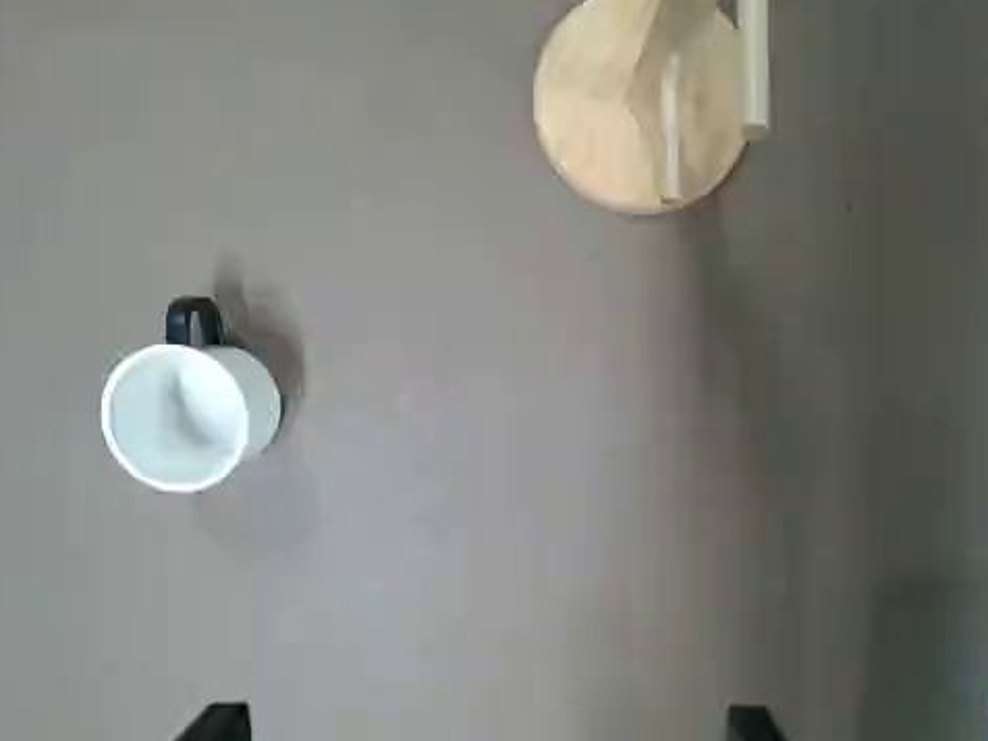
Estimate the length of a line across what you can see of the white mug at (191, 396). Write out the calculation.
Real span ≈ 11.1 cm
Edges: (114, 458), (246, 353)
Span in pixels = sqrt((246 - 114)^2 + (458 - 353)^2) = 169 px
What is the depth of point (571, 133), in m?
0.557
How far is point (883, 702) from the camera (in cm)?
64.0
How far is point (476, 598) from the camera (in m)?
0.626
